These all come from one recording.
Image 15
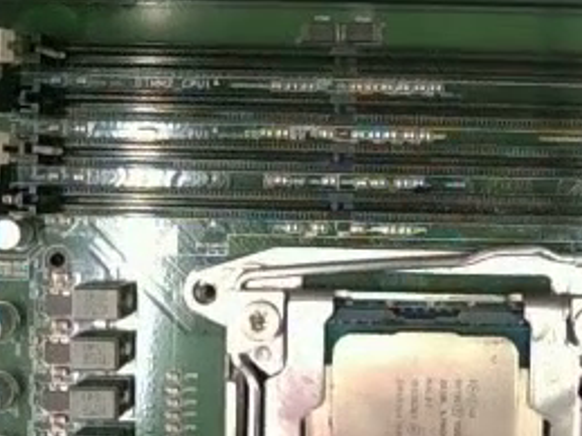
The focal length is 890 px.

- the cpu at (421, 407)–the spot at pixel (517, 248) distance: 3.9 centimeters
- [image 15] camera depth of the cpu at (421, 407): 18.5 centimeters
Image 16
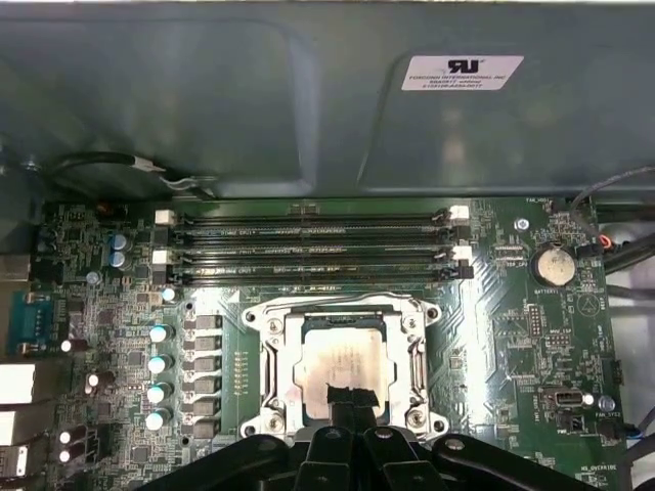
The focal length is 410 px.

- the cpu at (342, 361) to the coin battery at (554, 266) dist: 12.2 centimeters
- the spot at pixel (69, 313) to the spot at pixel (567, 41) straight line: 23.8 centimeters
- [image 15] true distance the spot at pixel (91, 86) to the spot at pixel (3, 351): 6.0 centimeters
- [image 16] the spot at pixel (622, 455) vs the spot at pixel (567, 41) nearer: the spot at pixel (567, 41)
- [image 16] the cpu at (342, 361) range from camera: 20.0 centimeters
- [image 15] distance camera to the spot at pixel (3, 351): 20.1 centimeters
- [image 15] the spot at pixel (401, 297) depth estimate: 18.6 centimeters
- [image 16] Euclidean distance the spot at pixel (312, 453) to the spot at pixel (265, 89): 10.5 centimeters
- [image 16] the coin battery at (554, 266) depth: 21.3 centimeters
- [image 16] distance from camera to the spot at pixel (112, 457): 19.8 centimeters
